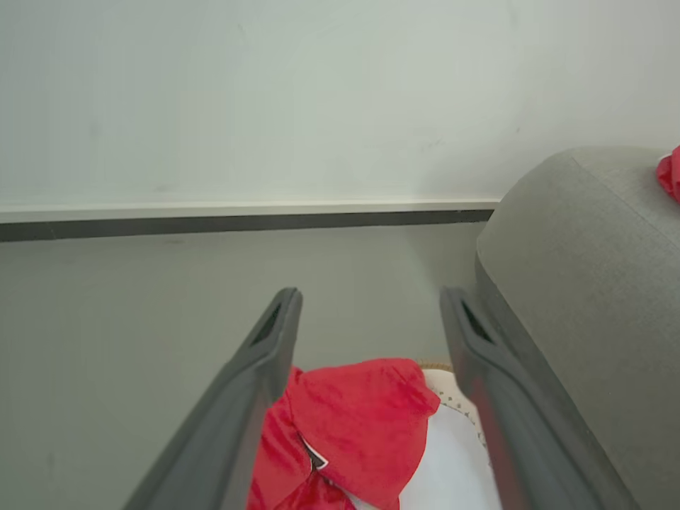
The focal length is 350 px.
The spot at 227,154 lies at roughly 23 inches from the camera.
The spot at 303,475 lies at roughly 12 inches from the camera.
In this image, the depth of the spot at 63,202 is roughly 23 inches.
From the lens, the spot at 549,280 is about 18 inches away.
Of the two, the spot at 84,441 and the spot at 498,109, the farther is the spot at 498,109.
